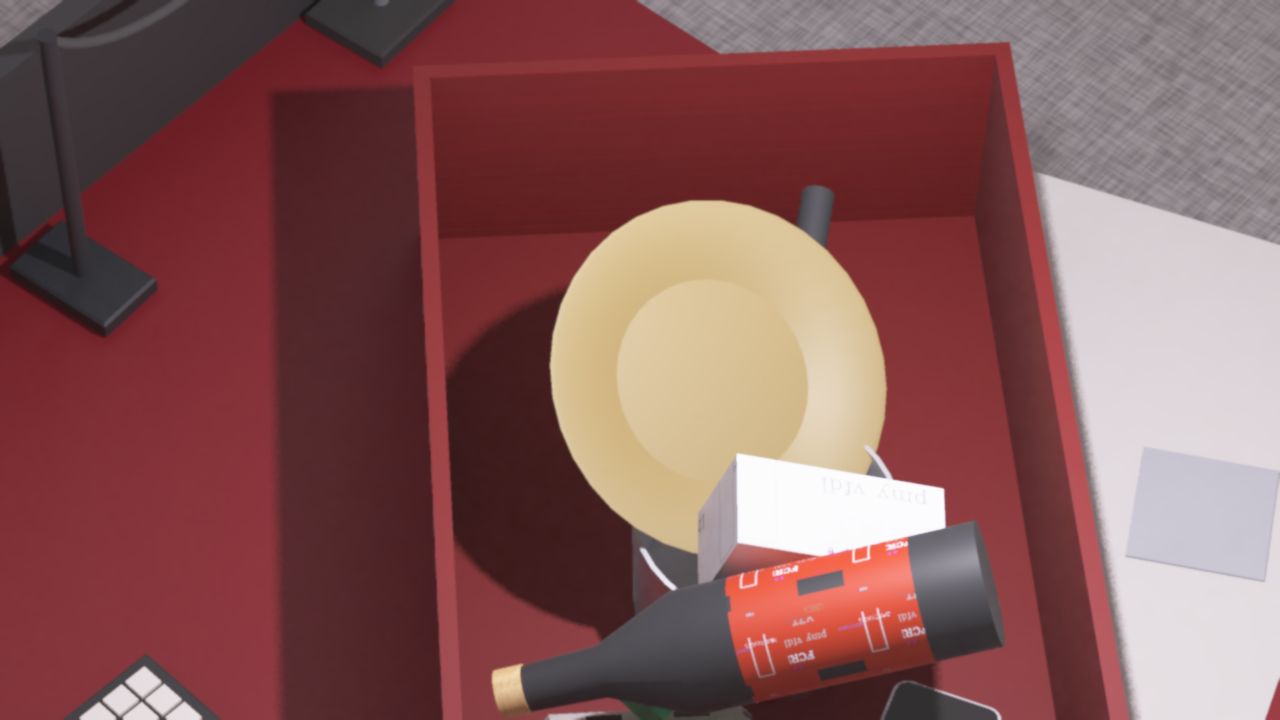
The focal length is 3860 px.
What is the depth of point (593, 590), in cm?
250.9
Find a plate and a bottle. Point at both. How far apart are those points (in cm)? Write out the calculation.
Plate: pixel (711, 360), depth ~ 245.2 cm
Bottle: pixel (782, 630), depth ~ 224.5 cm
Offset across the image ~ 16.1 cm
Depth offset = 245.2 - 224.5 = 20.7 cm
Straight-line distance = sqrt(offset across the image**2 + depth offset**2) = sqrt(16.1**2 + 20.7**2) = 26.2 cm
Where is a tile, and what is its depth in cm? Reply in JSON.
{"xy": [1202, 514], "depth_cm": 255.6}
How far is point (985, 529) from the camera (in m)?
2.545
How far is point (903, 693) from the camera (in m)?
2.454
